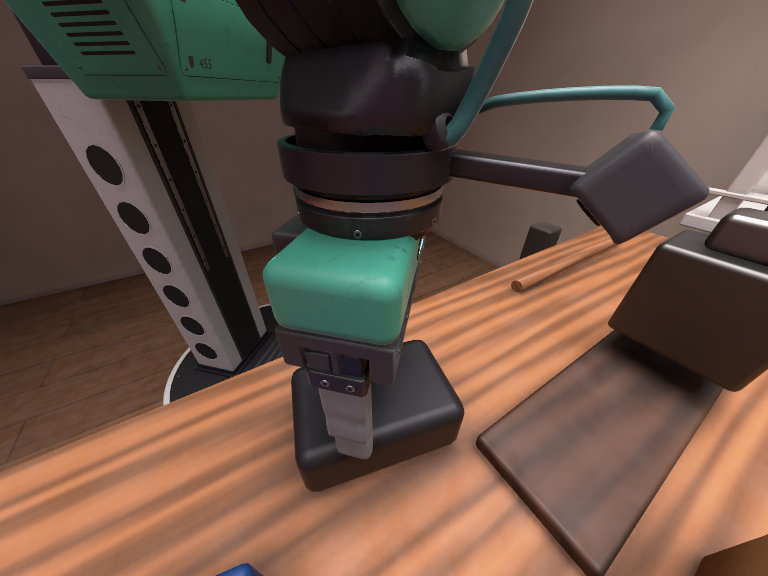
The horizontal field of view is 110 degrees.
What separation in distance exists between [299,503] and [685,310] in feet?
1.056

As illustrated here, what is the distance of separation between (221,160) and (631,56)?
80.65 inches

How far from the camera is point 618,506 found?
17.3 cm

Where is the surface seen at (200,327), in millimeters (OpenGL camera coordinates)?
(-473, -102, -698)

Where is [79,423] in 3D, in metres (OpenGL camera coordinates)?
(-1.070, -0.476, -0.952)

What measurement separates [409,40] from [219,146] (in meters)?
2.020

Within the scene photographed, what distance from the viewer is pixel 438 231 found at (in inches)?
88.43

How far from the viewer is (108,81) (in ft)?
1.179

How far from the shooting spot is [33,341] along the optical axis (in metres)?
1.263

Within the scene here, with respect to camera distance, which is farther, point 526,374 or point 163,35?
point 163,35

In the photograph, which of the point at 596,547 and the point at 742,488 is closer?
the point at 596,547

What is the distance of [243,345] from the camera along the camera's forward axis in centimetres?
81.7

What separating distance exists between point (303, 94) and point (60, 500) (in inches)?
11.87

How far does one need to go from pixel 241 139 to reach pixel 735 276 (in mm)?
2075

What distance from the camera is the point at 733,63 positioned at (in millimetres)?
846

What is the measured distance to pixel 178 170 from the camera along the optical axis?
1.792 ft

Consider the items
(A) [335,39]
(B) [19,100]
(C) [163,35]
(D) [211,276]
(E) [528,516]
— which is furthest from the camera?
(B) [19,100]

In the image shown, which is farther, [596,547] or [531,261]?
[531,261]

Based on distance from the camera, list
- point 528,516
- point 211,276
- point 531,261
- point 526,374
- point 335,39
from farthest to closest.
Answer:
point 211,276
point 531,261
point 526,374
point 528,516
point 335,39

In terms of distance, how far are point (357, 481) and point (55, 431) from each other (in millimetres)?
1374

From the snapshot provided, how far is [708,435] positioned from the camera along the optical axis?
224 millimetres

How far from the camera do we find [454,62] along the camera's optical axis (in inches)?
3.23

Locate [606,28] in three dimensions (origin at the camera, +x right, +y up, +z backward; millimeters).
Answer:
(870, 1015, -1059)
